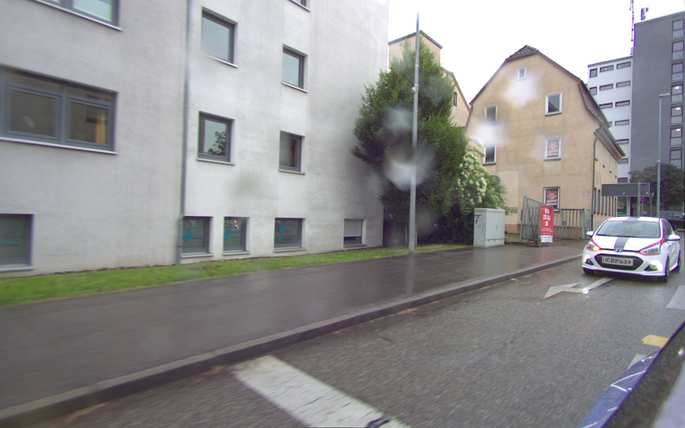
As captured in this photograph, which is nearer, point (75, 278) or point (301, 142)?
point (75, 278)

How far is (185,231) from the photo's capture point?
10.2 metres

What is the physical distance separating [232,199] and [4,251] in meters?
5.27

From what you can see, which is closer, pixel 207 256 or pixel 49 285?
pixel 49 285

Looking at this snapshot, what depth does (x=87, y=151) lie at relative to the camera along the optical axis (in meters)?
8.22

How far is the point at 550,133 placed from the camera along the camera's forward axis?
2239 centimetres

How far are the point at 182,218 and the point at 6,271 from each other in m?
3.64

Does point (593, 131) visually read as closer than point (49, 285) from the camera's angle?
No

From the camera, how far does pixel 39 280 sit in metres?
6.69

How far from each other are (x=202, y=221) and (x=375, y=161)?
6.82 m

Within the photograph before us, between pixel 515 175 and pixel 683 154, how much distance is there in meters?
42.4

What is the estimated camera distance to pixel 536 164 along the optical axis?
2287 centimetres

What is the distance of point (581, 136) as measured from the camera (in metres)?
21.3

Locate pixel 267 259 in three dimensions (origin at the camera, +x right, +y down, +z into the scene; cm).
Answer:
(-204, 138, 1017)

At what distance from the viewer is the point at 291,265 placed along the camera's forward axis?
27.7 feet

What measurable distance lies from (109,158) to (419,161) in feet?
30.9

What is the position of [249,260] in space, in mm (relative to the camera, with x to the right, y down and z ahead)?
(-2539, 1392, 10120)

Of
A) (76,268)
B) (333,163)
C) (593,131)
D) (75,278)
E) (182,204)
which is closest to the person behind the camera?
(75,278)

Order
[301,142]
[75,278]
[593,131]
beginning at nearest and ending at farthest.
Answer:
[75,278]
[301,142]
[593,131]

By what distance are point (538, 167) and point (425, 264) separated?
1792 cm

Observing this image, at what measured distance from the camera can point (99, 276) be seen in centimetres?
711

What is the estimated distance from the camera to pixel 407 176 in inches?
516

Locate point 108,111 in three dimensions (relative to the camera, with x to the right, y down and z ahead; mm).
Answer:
(-5619, -2334, 8689)
